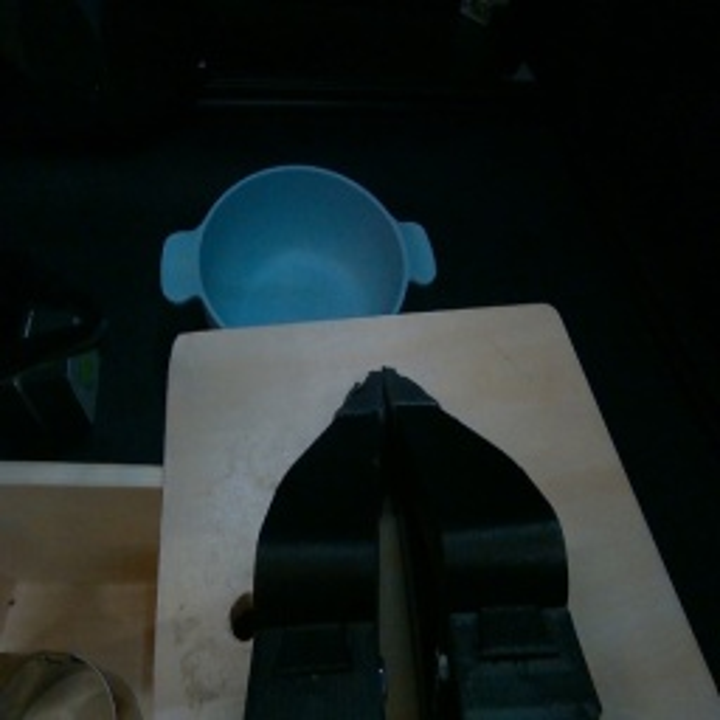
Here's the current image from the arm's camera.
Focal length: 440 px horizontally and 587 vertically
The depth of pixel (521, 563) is 7.1 centimeters.
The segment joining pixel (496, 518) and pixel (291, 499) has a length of 3.7 centimeters.
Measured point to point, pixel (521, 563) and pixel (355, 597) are 2.7 centimeters apart.
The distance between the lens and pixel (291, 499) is 8.3 centimeters.
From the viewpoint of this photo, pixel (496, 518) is 7.4 centimeters away.
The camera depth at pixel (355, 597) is 7.0 centimeters.
